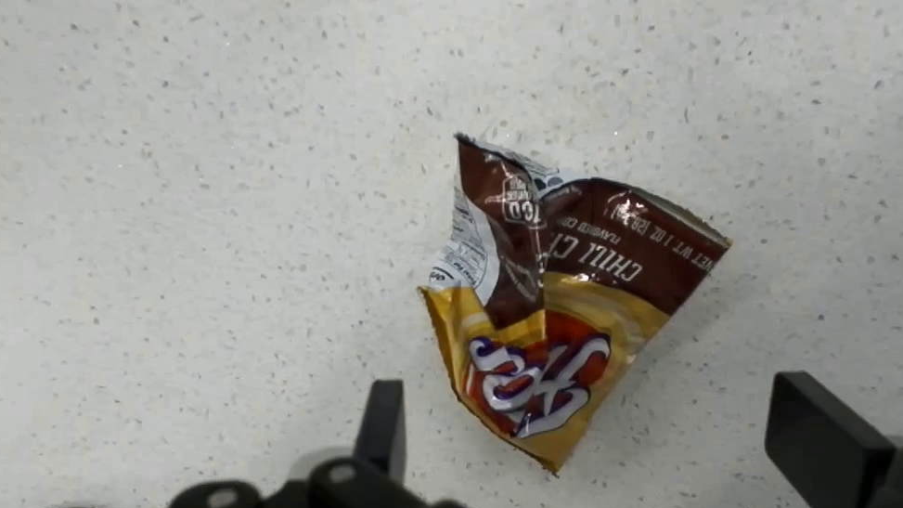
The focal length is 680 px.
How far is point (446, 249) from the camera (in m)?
0.286
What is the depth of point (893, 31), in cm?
23.5
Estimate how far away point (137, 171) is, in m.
0.300
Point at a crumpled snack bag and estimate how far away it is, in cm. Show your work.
Pixel: (601, 306)
Opposite edges: (450, 381), (602, 179)
Size in pixels = √((602 - 450)² + (381 - 179)²) = 253 px
True size ≈ 9.2 cm
Distance = focal length · true size / size in pixels = 680 · 9.2 / 253 = 24.7 cm
